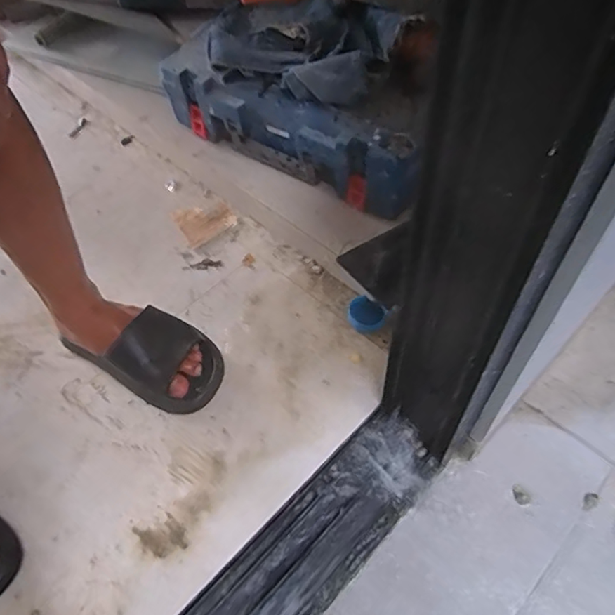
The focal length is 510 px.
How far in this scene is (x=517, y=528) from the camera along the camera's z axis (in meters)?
0.645

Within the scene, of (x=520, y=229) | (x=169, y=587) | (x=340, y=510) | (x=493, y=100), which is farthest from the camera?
(x=340, y=510)

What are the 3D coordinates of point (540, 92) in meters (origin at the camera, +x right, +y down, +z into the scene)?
(0.124, -0.114, 0.273)

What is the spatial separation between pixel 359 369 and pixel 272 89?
1.522 feet

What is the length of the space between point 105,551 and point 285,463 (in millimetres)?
235

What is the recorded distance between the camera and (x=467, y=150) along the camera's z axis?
337mm

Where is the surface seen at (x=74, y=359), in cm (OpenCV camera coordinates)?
(-34.9, 7.8, 75.9)

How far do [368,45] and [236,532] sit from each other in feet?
2.385

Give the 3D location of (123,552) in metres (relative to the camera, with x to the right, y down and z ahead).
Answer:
(-0.217, 0.289, 0.598)

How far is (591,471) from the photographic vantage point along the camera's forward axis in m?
0.681

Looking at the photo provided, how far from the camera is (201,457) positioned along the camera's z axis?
659 mm

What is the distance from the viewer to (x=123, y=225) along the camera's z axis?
0.929m

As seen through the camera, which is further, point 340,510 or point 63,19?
point 63,19

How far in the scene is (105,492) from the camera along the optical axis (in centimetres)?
64.0

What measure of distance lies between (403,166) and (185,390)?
427 millimetres

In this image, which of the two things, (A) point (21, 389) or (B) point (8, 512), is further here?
(A) point (21, 389)

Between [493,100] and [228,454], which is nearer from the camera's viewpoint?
[493,100]

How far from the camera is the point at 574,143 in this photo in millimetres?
274

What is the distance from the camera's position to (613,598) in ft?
1.955

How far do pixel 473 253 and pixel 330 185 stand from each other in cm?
50.7

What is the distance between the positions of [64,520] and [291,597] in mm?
293

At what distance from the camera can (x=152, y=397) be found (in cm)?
69.2

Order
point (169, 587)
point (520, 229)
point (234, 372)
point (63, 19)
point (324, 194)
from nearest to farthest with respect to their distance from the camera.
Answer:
point (520, 229) → point (169, 587) → point (234, 372) → point (324, 194) → point (63, 19)
